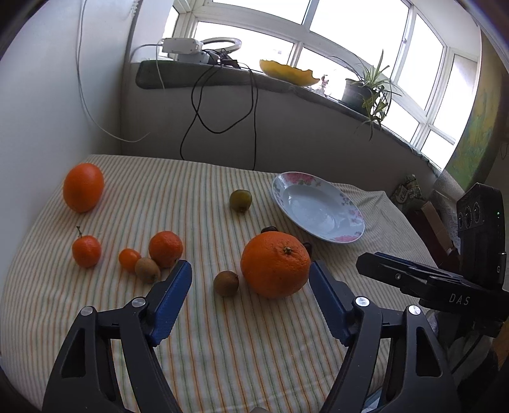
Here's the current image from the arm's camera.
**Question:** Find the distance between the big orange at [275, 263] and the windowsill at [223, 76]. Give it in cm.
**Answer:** The windowsill lies at a distance from the big orange of about 47 cm.

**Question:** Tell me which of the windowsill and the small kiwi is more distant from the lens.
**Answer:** Ranking the windowsill and the small kiwi by depth, the farther comes out as the windowsill.

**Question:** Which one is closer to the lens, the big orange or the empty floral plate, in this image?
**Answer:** In this photo, of the big orange and the empty floral plate, the one closer to the camera is the big orange.

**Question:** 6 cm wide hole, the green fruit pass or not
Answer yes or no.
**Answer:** Yes.

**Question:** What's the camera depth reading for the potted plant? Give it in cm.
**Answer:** From the viewpoint of this photo, the potted plant is 45 cm away.

